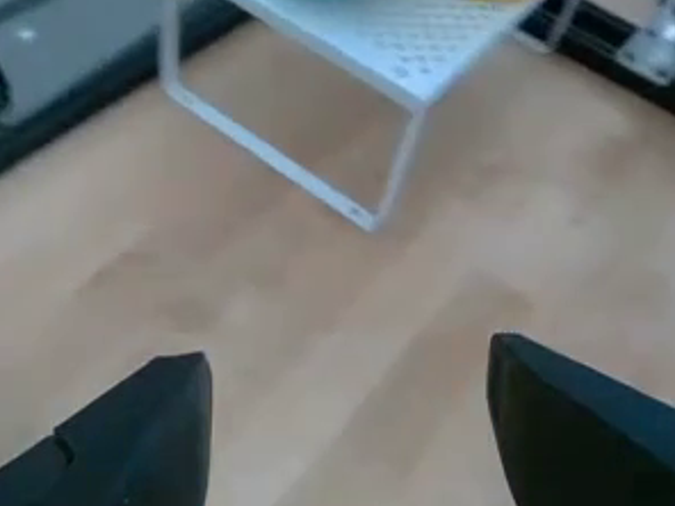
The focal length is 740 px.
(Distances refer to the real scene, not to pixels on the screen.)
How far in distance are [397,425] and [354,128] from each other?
0.835 ft

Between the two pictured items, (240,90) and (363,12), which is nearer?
(363,12)

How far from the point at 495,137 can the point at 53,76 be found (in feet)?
4.75

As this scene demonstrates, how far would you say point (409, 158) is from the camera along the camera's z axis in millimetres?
491

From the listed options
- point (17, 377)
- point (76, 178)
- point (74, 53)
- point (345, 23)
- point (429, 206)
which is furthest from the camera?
point (74, 53)

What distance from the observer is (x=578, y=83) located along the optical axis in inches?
27.45

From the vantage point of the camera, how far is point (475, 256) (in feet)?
1.81

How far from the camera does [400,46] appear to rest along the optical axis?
462mm

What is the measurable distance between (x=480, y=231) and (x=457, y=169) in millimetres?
62

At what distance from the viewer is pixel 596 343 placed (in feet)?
1.72

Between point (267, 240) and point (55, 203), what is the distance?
0.15 metres

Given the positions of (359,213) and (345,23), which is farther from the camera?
(359,213)

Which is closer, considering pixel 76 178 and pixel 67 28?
pixel 76 178

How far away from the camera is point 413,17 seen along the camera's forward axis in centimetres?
48.3

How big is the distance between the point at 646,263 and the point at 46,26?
1.74m

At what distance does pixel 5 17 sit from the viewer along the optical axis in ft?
6.10

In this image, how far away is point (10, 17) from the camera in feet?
6.11

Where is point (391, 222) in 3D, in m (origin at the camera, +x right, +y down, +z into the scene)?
(0.039, -0.023, 0.555)

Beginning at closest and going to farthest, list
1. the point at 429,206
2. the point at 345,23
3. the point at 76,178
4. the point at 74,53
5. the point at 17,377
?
the point at 17,377 → the point at 345,23 → the point at 76,178 → the point at 429,206 → the point at 74,53

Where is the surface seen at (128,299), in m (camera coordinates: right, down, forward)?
(-0.136, 0.030, 0.472)

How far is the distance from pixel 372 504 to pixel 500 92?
1.304ft

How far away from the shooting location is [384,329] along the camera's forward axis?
19.57 inches

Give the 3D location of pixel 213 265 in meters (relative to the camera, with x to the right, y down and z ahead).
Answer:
(-0.086, 0.008, 0.500)
